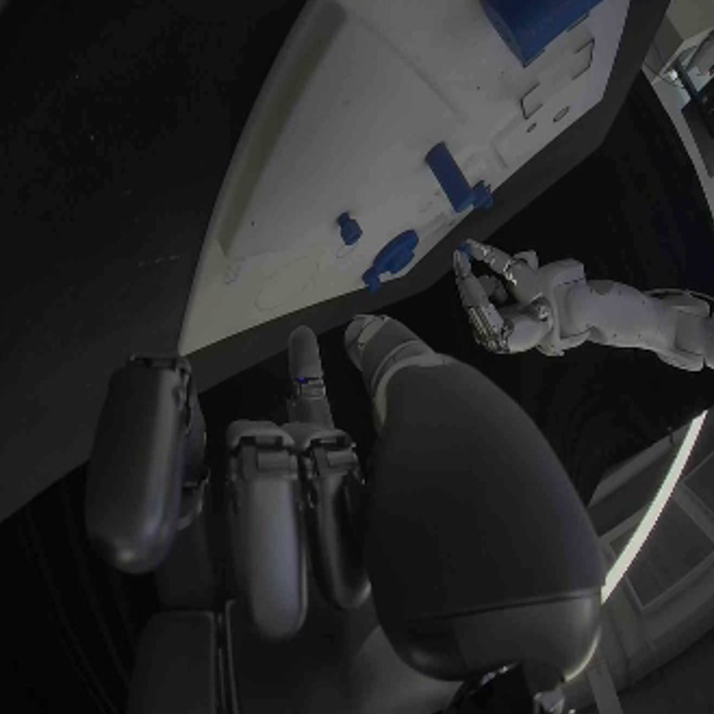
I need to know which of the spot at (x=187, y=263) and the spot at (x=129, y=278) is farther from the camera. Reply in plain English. The spot at (x=187, y=263) is deeper.
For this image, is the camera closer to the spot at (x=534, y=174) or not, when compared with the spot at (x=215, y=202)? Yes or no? No
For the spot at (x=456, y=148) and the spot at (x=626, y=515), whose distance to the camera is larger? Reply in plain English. Looks like the spot at (x=626, y=515).
